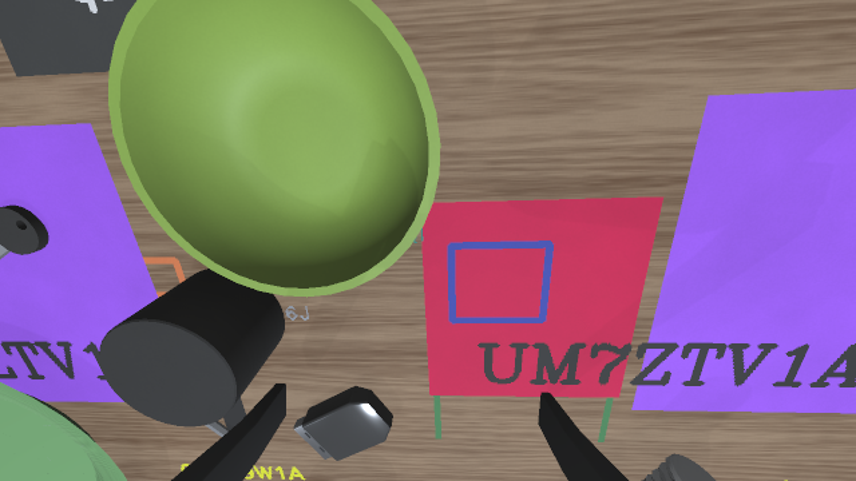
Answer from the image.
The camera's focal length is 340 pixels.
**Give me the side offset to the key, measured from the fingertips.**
153 mm left

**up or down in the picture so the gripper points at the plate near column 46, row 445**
down

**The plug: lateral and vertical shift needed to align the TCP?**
31 mm left; 14 mm down

